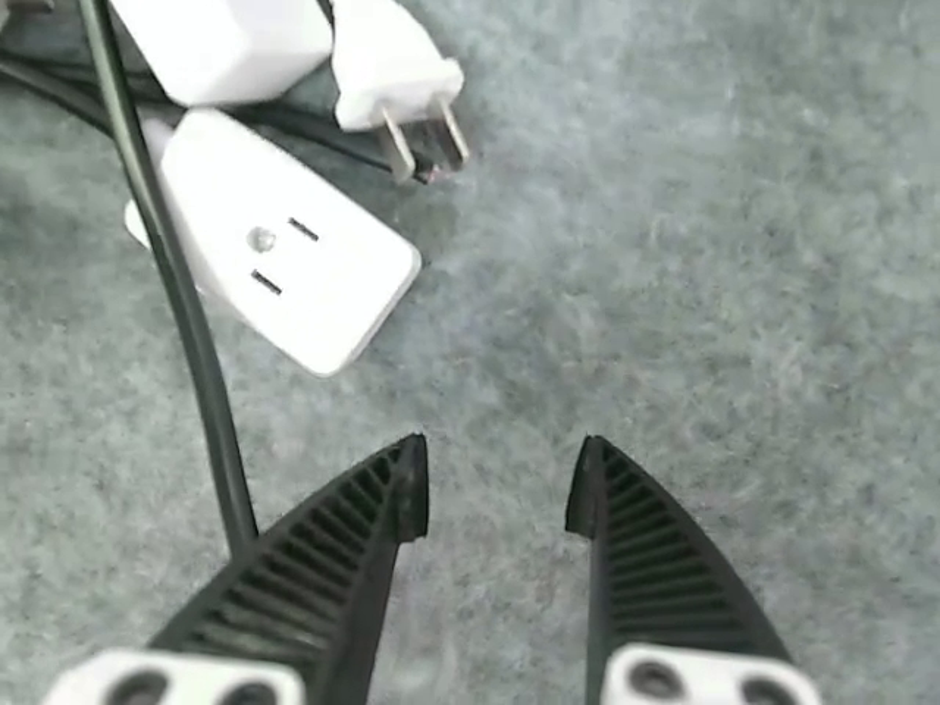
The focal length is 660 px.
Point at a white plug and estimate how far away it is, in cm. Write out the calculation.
Position in the image: (309, 268)
Edge pixels: (159, 161), (381, 322)
Size in pixels = √((381 - 159)² + (322 - 161)²) = 274 px
Real size ≈ 5.0 cm
Distance = focal length × real size / size in pixels = 660 × 5.0 / 274 = 12.0 cm
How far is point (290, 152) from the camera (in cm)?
14.2
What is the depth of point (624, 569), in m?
0.095
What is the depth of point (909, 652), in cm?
16.5
